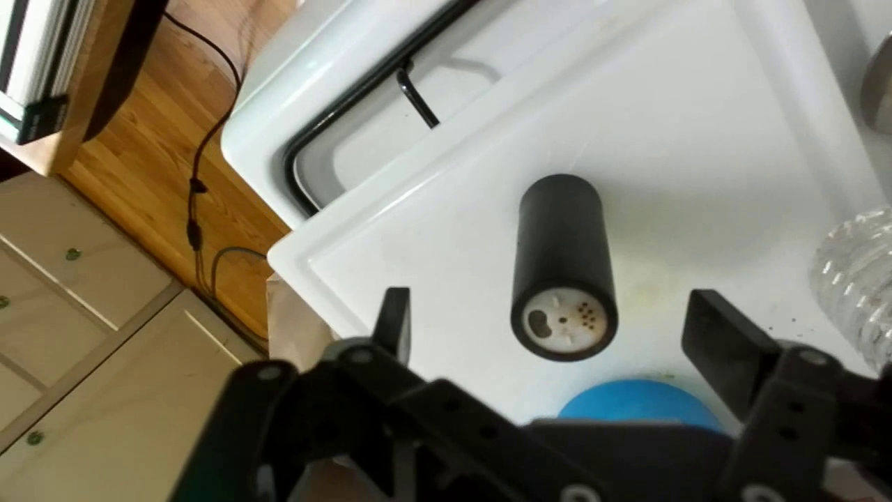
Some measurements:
A grasp on the black container located at (x=565, y=318) requires a jaw opening of about 3.6 centimeters.
Measured from the camera, the black container located at (x=565, y=318) is 18.2 centimeters away.
